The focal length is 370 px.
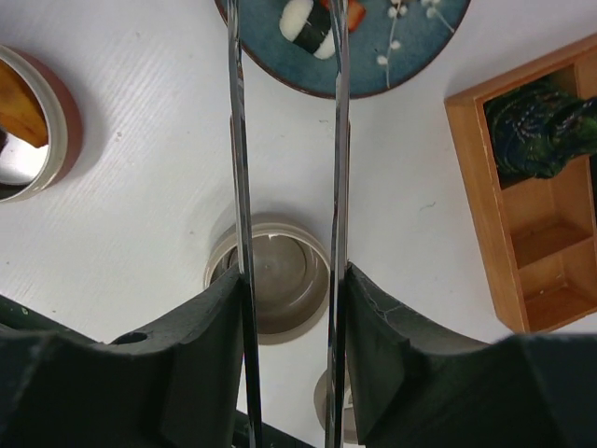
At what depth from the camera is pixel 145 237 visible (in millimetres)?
337

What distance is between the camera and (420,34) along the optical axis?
11.79 inches

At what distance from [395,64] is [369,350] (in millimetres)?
280

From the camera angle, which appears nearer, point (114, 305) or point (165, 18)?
point (165, 18)

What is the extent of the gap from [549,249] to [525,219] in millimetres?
41

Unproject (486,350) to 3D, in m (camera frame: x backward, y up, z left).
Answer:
(-0.039, -0.013, -0.020)

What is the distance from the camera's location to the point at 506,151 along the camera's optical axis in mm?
306

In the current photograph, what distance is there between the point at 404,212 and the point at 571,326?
10.84 inches

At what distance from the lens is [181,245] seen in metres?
0.345

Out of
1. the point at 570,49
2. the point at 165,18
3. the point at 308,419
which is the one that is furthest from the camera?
the point at 308,419

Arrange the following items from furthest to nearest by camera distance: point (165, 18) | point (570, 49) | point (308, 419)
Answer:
point (308, 419) → point (570, 49) → point (165, 18)

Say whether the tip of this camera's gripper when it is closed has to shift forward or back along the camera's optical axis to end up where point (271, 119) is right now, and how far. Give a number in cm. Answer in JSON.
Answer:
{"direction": "forward", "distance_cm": 17.2}

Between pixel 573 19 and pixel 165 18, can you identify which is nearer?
pixel 165 18

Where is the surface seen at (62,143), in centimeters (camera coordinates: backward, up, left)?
(-26.2, 6.0, 17.2)

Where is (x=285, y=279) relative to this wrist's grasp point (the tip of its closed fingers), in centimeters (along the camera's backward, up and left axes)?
(-21.5, -3.7, 1.1)

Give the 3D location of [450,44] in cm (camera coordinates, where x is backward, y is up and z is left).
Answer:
(-32.1, 16.1, -13.5)

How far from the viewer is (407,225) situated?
370 mm

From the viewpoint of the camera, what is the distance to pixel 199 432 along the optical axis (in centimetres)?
7.5

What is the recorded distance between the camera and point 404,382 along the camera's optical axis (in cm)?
5.6

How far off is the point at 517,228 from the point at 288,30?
30.4cm

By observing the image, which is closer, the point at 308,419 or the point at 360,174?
the point at 360,174

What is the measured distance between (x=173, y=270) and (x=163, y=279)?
14mm

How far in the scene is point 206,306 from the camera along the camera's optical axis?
3.73 inches

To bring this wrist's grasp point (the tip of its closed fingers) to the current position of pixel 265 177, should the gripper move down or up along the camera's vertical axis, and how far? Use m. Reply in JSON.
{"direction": "up", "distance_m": 0.060}

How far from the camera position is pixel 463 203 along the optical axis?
0.371 meters

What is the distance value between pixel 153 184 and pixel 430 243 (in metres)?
0.279

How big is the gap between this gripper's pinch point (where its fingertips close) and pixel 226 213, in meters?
0.204
